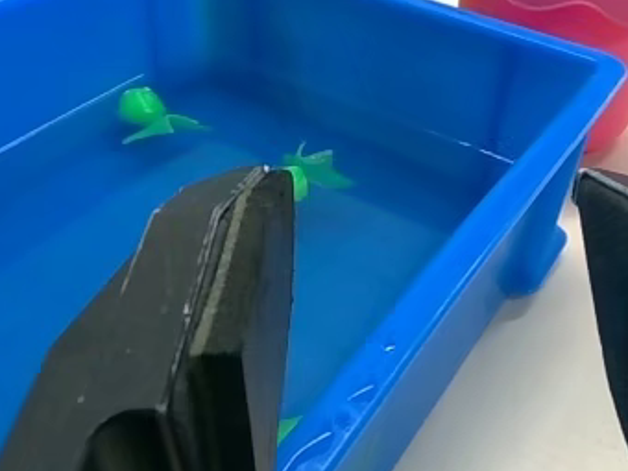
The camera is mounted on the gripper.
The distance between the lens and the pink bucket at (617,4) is 26 centimetres.
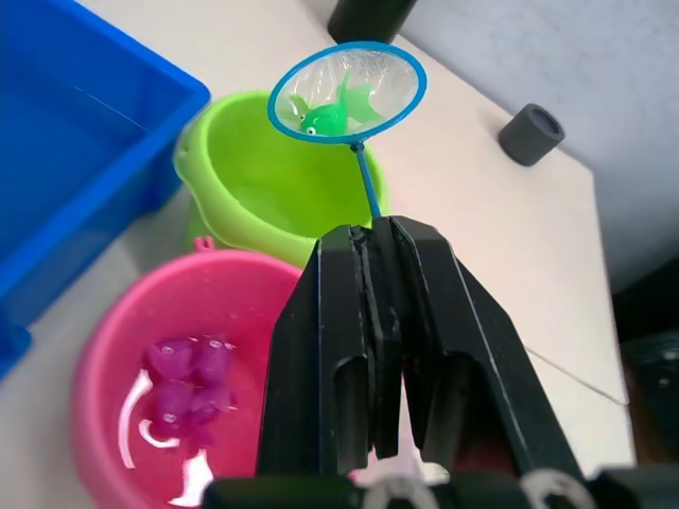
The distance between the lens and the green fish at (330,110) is 20 centimetres.
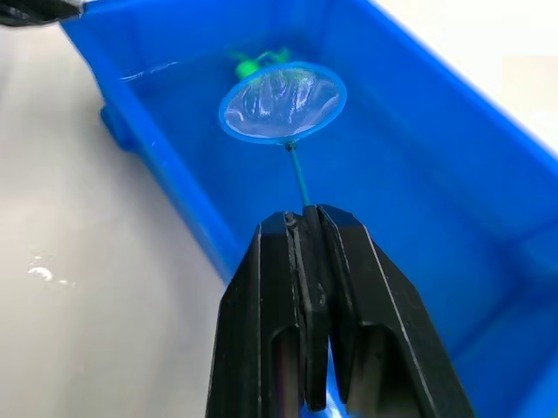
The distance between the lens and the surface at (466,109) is 21 centimetres.
